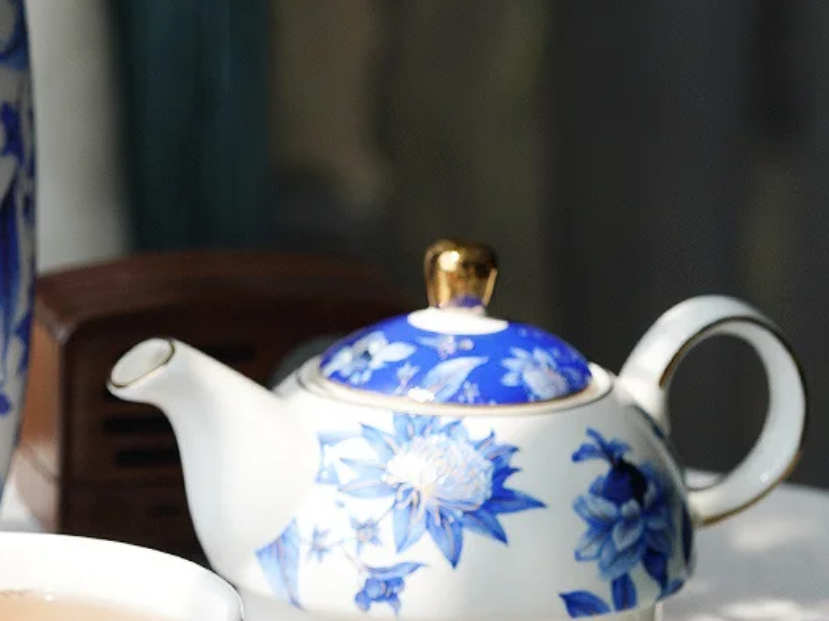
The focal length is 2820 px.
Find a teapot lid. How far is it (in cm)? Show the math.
Location: (458, 345)
Edge pixels: (326, 351), (587, 360)
Span in the image = √((587 - 326)² + (360 - 351)²) = 261 px
Actual span ≈ 6.7 cm
Depth = focal length × actual span / span in the image = 2820 × 6.7 / 261 = 72.4 cm
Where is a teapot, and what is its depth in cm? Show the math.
Location: (458, 510)
Edge pixels: (203, 538), (788, 472)
Span in the image = √((788 - 203)² + (538 - 472)²) = 589 px
Actual span ≈ 14.9 cm
Depth = focal length × actual span / span in the image = 2820 × 14.9 / 589 = 71.3 cm
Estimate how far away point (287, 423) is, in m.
0.724
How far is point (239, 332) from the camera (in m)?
0.893
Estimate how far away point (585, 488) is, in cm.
70.1
